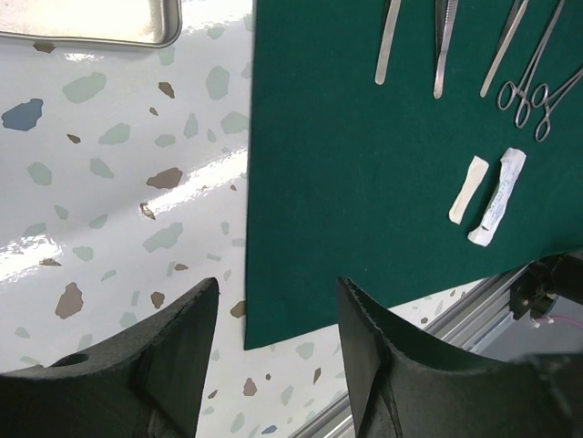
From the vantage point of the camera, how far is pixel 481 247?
0.423 meters

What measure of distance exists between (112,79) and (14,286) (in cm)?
12.0

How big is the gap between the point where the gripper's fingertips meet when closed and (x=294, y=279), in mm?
139

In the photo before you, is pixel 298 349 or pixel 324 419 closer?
pixel 298 349

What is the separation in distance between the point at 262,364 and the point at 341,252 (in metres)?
0.115

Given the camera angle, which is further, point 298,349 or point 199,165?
point 298,349

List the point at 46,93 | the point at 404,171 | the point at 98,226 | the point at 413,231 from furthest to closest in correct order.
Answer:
the point at 413,231 → the point at 404,171 → the point at 98,226 → the point at 46,93

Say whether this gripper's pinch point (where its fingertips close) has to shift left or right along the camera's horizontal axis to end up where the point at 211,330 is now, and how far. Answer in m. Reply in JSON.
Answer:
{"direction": "left", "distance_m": 0.024}

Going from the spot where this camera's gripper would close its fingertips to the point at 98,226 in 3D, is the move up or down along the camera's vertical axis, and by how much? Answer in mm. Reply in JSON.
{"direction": "up", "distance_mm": 22}

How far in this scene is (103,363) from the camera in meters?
0.066

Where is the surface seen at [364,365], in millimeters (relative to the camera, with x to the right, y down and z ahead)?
(18, 38, 93)

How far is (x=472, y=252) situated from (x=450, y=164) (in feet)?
0.423

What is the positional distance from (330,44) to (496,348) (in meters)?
0.527

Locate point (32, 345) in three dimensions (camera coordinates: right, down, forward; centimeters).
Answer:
(-15.1, 7.0, 20.0)

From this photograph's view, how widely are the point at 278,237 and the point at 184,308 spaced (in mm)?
161

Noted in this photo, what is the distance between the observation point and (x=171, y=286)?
0.232 m

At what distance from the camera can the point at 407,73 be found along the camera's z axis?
27.9 centimetres

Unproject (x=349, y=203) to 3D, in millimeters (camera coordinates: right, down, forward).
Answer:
(42, -15, 290)

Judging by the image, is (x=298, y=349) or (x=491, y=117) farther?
(x=491, y=117)

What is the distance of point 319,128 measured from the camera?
0.252 meters

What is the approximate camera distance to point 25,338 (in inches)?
7.75

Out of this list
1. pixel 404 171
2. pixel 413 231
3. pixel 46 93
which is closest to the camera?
pixel 46 93

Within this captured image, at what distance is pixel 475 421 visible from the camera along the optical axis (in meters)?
0.045

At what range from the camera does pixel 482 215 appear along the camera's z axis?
0.401 metres

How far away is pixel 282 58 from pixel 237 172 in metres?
0.077

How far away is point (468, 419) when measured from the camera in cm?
4.7

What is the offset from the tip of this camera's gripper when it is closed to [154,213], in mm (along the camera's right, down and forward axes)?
(-77, -29, 63)
